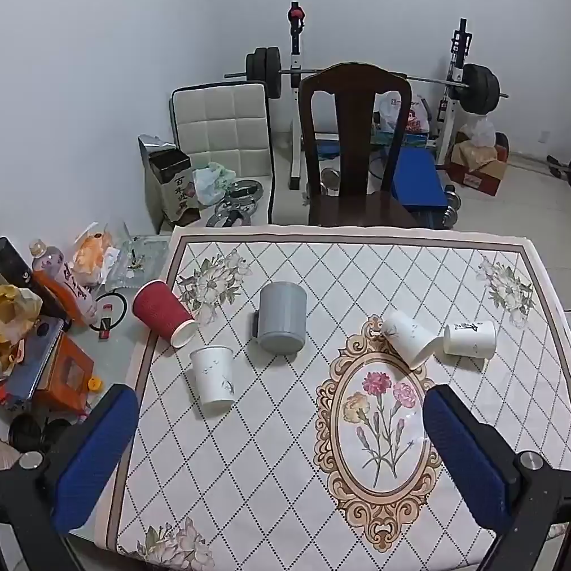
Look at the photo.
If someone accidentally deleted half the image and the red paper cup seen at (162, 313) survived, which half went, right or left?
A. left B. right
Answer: B.
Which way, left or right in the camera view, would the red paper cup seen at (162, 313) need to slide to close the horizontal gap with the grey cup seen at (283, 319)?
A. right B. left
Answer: A.
